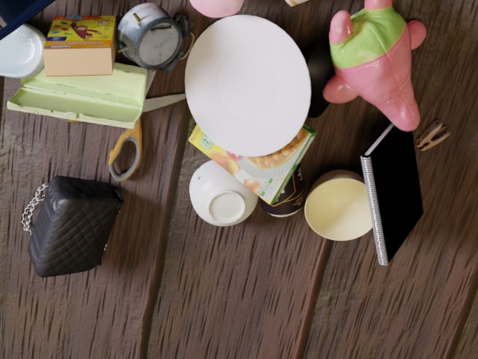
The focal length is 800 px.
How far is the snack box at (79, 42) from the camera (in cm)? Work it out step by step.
Opposite edges: (43, 46), (116, 46)
Real span ≈ 10.1 cm
Span in pixels = 116 - 43 = 73 px
Depth = focal length * real span / span in pixels = 800 * 10.1 / 73 = 110.7 cm
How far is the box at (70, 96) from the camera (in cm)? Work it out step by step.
Opposite edges: (21, 82), (144, 101)
Real span ≈ 18.0 cm
Span in pixels = sqrt((144 - 21)^2 + (101 - 82)^2) = 124 px
Depth = focal length * real span / span in pixels = 800 * 18.0 / 124 = 116.1 cm
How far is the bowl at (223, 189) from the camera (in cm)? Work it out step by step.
Opposite edges: (192, 174), (247, 218)
Real span ≈ 11.3 cm
Span in pixels = sqrt((247 - 192)^2 + (218 - 174)^2) = 70 px
Depth = focal length * real span / span in pixels = 800 * 11.3 / 70 = 129.1 cm
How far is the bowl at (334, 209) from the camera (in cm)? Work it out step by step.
Opposite edges: (340, 169), (340, 241)
Real span ≈ 11.6 cm
Span in pixels = 241 - 169 = 72 px
Depth = focal length * real span / span in pixels = 800 * 11.6 / 72 = 128.9 cm
